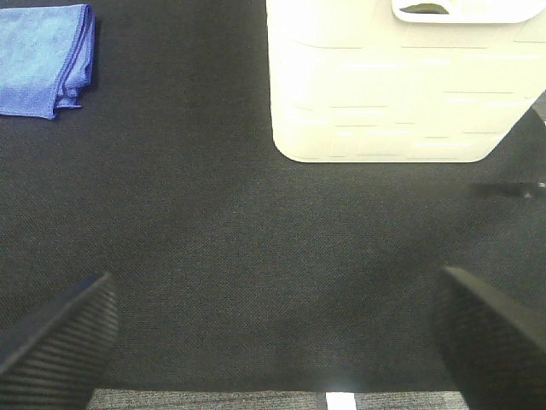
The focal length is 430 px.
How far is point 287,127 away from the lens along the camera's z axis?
0.375 metres

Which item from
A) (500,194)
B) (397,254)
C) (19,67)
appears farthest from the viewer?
(19,67)

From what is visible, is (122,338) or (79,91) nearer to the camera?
(122,338)

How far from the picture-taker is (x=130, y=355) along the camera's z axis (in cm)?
31.6

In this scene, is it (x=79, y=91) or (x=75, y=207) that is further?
(x=79, y=91)

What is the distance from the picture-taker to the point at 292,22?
280mm

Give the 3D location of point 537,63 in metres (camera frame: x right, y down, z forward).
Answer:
(0.187, -0.090, 0.305)

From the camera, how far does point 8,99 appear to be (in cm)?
44.1

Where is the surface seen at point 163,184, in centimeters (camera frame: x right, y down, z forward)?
(-10.3, -0.6, 40.2)

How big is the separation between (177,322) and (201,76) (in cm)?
27.8

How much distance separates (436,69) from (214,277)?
0.233 metres

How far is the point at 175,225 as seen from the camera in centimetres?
37.8

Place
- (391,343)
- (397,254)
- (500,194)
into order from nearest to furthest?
(391,343)
(397,254)
(500,194)

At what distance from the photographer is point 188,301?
340 millimetres

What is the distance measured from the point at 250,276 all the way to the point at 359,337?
0.322 ft

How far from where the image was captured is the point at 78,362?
92mm

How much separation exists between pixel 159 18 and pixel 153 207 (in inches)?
11.01

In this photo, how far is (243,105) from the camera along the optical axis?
46.2 cm

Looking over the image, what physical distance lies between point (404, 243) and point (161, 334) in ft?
0.708

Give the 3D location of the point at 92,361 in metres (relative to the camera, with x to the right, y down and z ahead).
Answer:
(-0.041, 0.039, 0.097)

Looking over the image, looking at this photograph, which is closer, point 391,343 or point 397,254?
point 391,343

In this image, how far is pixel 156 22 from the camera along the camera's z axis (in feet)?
1.756

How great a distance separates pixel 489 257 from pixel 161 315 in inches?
10.97
